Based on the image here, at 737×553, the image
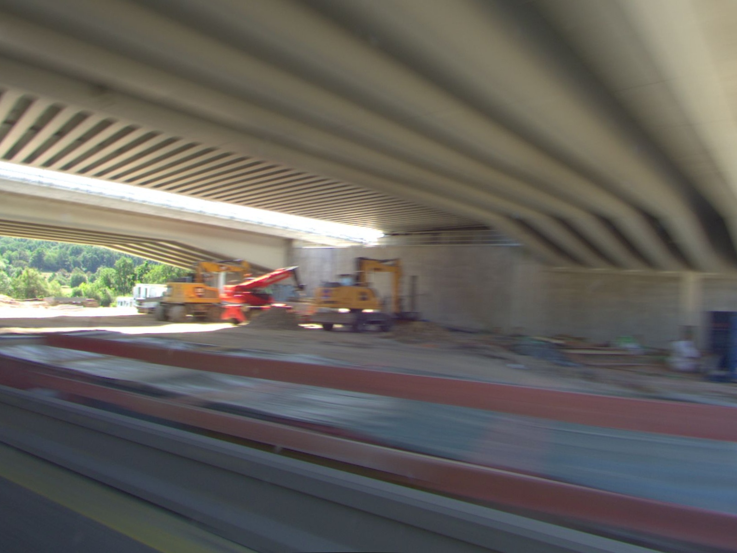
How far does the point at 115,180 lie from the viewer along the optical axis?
21.9 metres

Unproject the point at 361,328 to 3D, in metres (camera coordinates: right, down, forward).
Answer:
(-0.41, 2.68, 24.27)

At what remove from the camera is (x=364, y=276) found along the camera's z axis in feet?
85.6

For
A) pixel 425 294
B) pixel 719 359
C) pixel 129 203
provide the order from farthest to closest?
pixel 425 294 → pixel 129 203 → pixel 719 359

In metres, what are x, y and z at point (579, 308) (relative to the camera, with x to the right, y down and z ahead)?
(12.31, 1.81, 27.15)

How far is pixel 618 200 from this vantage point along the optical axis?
17.7 meters

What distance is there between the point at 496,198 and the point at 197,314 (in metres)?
21.9

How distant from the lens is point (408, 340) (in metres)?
19.3

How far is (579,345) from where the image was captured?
75.4 ft

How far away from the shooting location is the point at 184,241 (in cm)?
3165

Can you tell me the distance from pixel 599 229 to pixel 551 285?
317 inches

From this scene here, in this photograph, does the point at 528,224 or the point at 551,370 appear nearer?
the point at 551,370

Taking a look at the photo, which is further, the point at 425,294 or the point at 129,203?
the point at 425,294

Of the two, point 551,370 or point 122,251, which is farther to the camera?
point 122,251

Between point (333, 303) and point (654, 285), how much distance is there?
17515 millimetres

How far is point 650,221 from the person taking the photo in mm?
21311

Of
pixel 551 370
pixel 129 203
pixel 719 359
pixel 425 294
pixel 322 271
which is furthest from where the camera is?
pixel 322 271

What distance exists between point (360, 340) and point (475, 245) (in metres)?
13.9

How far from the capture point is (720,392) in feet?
51.7

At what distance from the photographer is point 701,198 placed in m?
19.6

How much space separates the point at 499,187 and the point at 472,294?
54.8ft

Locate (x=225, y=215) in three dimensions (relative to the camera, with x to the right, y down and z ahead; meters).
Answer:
(-11.02, -4.45, 34.19)

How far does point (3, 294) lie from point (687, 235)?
8133 cm
